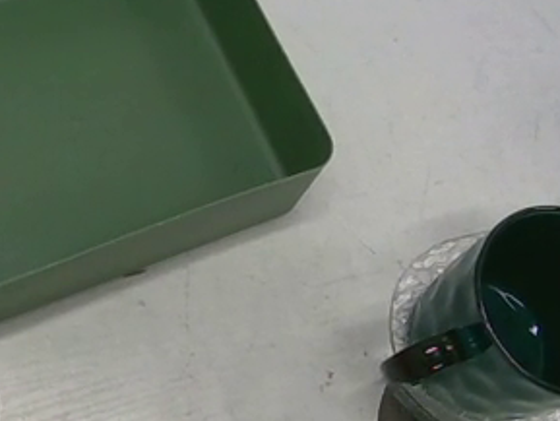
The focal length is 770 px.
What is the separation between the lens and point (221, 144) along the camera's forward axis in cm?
42.5

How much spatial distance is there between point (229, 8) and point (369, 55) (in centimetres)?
10.1

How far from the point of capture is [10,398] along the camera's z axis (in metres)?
0.342

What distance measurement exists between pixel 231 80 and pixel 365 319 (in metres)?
0.153

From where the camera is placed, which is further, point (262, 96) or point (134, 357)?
point (262, 96)

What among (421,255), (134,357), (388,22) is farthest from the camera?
(388,22)

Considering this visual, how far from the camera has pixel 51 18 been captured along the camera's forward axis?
0.430m

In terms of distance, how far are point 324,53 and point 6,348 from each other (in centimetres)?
25.3

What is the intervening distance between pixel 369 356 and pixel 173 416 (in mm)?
109

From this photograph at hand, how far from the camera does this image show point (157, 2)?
17.80 inches

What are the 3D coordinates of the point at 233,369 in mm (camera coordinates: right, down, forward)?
(-24, 80, 377)

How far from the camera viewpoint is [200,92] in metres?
0.436

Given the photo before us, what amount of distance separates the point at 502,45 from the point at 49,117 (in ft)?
0.947

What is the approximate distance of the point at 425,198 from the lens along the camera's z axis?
0.450 meters

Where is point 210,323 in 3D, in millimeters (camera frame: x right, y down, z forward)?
(-36, 57, 385)

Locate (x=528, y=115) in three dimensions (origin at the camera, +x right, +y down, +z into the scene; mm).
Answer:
(151, -57, 495)

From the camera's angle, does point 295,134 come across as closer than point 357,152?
Yes

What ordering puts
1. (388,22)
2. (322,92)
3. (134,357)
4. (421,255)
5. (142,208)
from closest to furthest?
(134,357) < (142,208) < (421,255) < (322,92) < (388,22)

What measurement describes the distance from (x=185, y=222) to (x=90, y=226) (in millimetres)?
64

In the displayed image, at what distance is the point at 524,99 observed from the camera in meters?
0.499

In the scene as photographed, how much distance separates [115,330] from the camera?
0.369m

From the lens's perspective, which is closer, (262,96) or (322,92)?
(262,96)

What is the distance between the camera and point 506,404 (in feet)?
1.147
